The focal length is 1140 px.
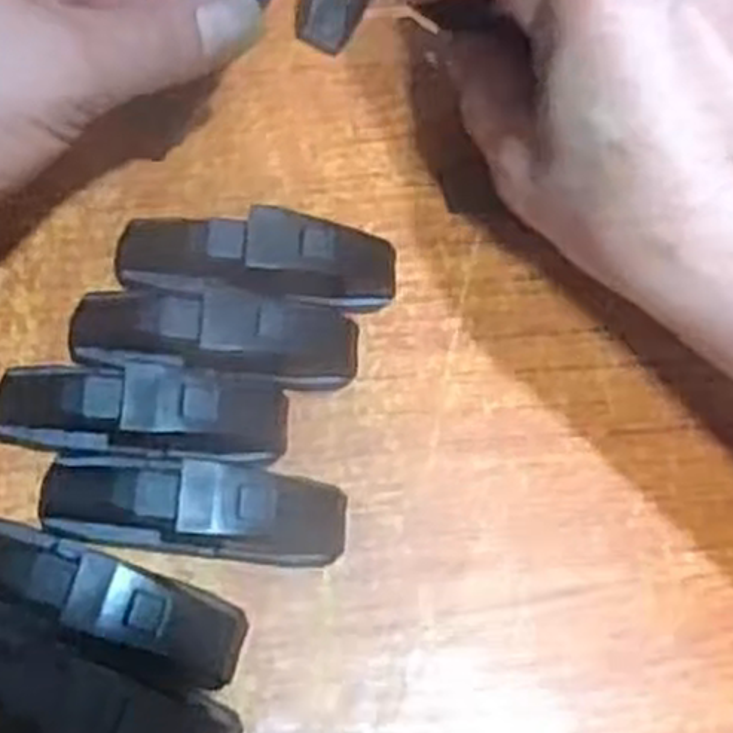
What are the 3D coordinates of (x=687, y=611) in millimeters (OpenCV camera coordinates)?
(80, 60, 311)

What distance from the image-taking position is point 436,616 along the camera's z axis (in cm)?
30.1

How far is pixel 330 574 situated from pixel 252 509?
1.25 inches

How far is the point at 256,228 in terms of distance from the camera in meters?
0.298

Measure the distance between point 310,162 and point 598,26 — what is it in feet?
0.366

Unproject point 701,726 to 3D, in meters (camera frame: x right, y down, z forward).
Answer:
(0.080, 0.086, 0.305)

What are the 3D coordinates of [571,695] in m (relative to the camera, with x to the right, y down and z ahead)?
(0.049, 0.079, 0.301)

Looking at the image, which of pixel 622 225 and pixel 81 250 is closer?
pixel 622 225

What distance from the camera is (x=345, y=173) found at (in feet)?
1.087

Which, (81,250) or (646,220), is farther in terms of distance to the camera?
(81,250)

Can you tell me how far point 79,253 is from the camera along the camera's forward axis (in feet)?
1.020

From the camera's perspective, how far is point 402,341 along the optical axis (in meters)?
0.318

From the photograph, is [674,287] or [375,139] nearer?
[674,287]

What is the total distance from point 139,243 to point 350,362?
66mm

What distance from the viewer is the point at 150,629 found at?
0.269 m

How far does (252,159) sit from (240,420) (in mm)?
83

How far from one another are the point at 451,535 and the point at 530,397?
0.044m

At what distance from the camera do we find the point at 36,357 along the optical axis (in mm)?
302

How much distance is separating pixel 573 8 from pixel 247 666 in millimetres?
173

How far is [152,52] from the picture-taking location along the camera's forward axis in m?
0.258

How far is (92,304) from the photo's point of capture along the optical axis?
0.300 metres
